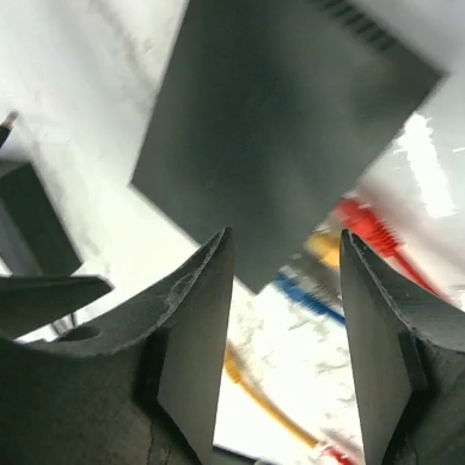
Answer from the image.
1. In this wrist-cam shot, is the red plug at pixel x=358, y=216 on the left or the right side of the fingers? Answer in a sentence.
Measured against the claw, the red plug at pixel x=358, y=216 lies right.
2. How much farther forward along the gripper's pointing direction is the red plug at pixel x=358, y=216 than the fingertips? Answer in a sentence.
Measured along the approach axis, the fingertips are short of the red plug at pixel x=358, y=216 by 1.7 inches.
